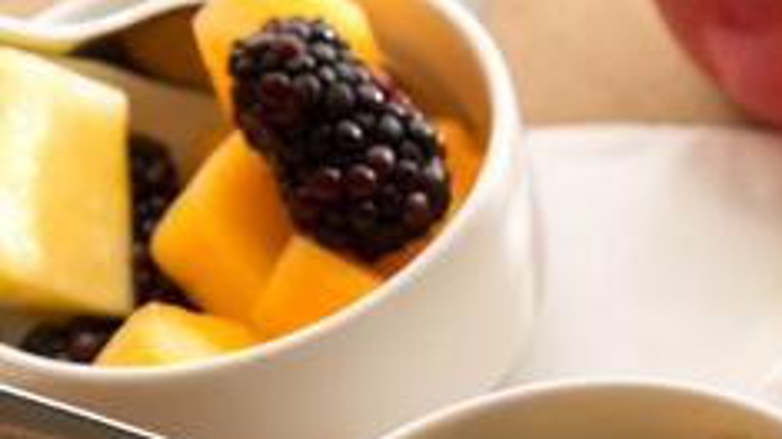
I'd like to know the distance between the point at (713, 167) and the blackberry at (337, 138).
a: 7.7 inches
b: 3.9 inches
c: 2.0 inches
Answer: b
Of the two, the blackberry at (337, 138) and the point at (713, 167), which one is farther back?
a: the point at (713, 167)
b: the blackberry at (337, 138)
Answer: a
The point at (633, 41) — depth?
a: 22.9 inches
b: 11.4 inches
Answer: a
Range to the point at (178, 101)?
a: 37.2 inches
b: 20.4 inches
c: 67.7 inches
Answer: b
In this photo, does the point at (653, 157) lie less than 10 inches from the point the shot was taken from?
a: Yes
b: No
Answer: b
In the actual world, the point at (633, 41) is how far from the point at (653, 157)?
a: 1.7 inches
b: 1.2 inches
Answer: a
